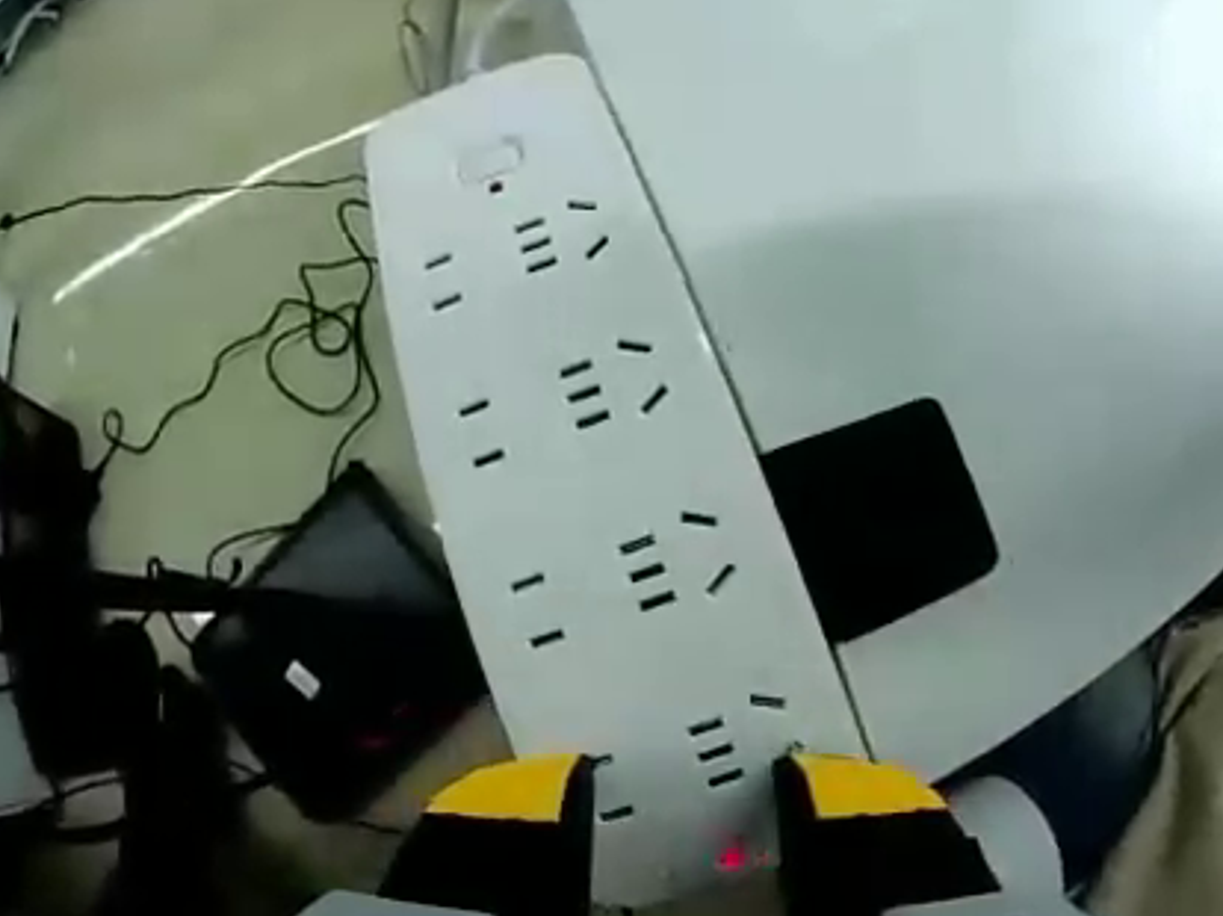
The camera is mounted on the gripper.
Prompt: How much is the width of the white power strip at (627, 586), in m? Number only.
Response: 0.07

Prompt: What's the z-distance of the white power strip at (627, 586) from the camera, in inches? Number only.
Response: 5

